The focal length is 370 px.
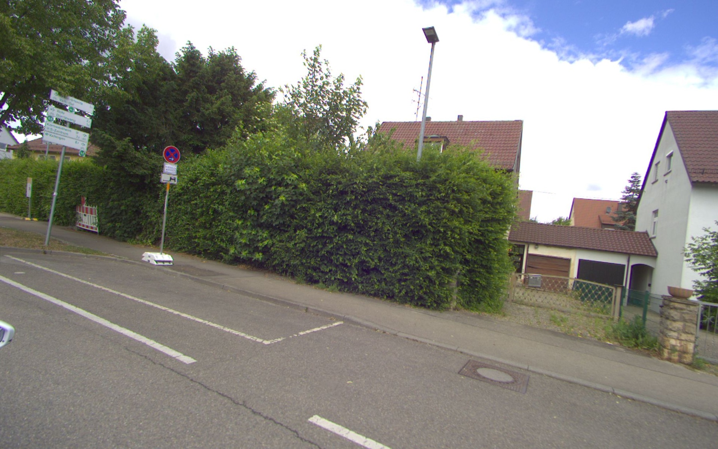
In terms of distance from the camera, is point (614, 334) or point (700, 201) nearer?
point (614, 334)

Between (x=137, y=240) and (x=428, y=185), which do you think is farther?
(x=137, y=240)

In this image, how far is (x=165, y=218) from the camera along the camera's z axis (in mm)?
12623

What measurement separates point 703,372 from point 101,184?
1763 centimetres

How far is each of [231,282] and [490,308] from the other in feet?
20.2

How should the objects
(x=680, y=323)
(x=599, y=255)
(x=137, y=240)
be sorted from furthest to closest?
1. (x=599, y=255)
2. (x=137, y=240)
3. (x=680, y=323)

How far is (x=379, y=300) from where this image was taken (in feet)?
27.5

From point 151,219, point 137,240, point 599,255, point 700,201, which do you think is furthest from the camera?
point 599,255

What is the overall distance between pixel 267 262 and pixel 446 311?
5.10m

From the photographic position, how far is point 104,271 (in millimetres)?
7967

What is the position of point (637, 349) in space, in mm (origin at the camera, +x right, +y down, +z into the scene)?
(5180, 2070, 6894)

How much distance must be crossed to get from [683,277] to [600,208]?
4250cm

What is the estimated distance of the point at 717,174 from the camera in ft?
56.0

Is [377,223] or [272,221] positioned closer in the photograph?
[377,223]

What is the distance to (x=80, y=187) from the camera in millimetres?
14734

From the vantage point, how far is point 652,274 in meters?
22.0

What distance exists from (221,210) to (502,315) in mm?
8198

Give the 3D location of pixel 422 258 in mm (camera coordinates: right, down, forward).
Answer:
(1353, 505, 8142)

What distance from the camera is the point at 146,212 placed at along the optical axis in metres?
12.8

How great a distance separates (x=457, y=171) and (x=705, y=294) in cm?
1266

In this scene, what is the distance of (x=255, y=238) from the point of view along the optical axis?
10.00 meters

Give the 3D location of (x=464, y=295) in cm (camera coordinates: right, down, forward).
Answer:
(259, 145, 923)

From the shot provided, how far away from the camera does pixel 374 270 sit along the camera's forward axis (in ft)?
29.2
